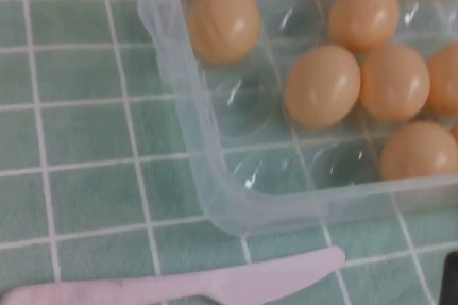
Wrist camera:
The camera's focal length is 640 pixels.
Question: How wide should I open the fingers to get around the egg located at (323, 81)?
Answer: 4.3 cm.

